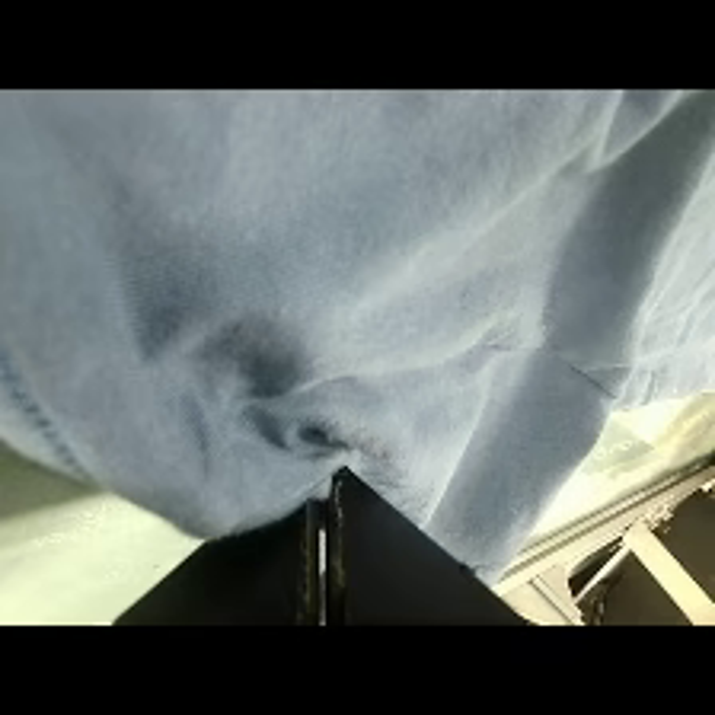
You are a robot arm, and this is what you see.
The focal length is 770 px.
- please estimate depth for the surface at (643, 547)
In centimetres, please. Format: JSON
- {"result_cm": 64.2}
